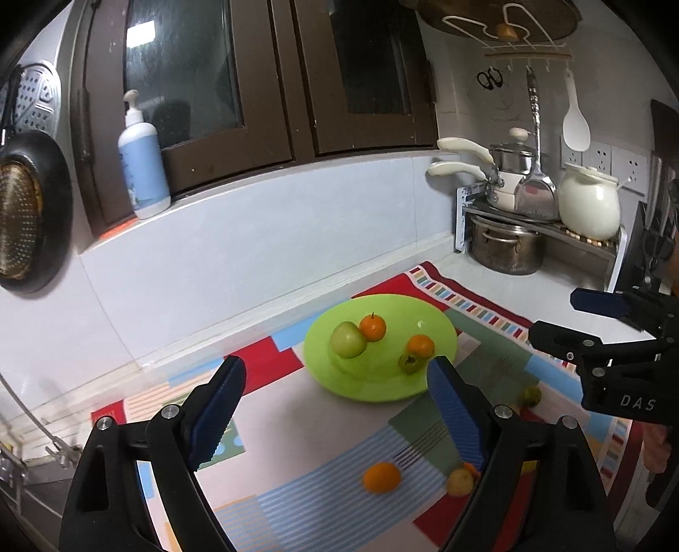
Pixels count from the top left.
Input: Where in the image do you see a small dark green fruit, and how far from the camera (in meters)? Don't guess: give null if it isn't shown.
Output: x=408, y=363, 0.307 meters
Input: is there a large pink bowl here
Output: No
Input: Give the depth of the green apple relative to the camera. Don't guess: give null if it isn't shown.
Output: 0.342 meters
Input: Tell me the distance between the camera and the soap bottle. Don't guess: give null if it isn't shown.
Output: 0.243 meters
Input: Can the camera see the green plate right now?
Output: Yes
